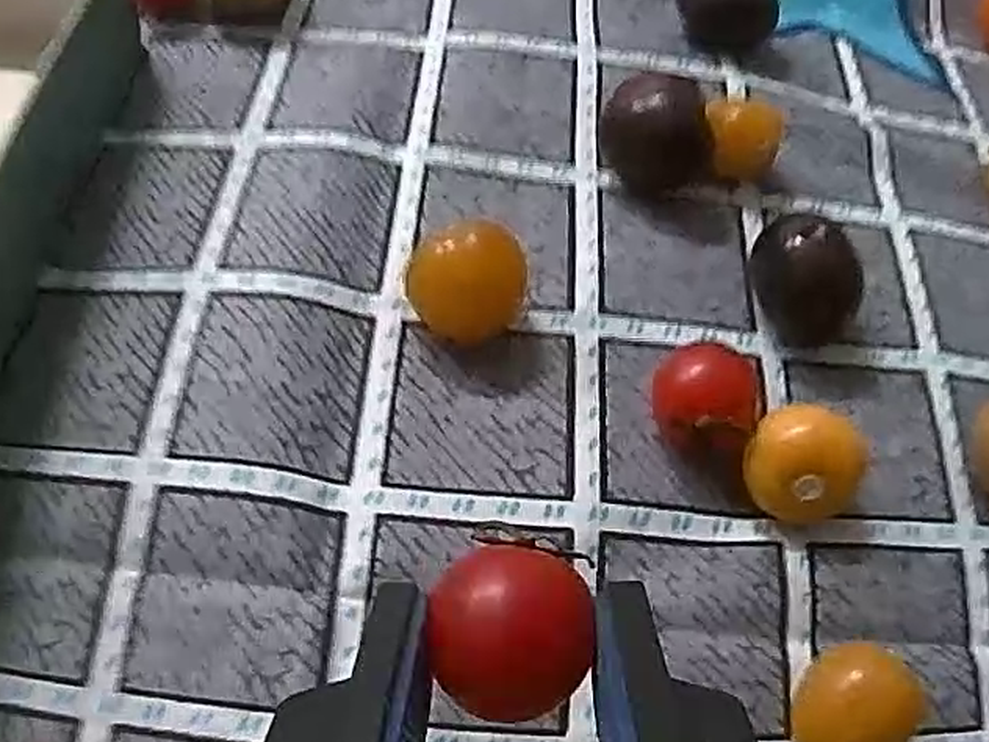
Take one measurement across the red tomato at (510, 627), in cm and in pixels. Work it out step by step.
True span ≈ 2.2 cm
Endpoints: (510, 543), (510, 720)
Apparent span = 720 - 543 = 177 px
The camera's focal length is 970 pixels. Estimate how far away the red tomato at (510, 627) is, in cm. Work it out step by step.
Distance from the camera = focal length * true span / apparent span = 970 * 2.2 / 177 = 12.1 cm
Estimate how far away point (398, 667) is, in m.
0.10
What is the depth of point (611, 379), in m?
0.19
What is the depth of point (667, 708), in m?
0.09
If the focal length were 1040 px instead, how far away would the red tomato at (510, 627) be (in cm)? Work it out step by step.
Distance from the camera = focal length * true span / apparent span = 1040 * 2.2 / 177 = 12.9 cm
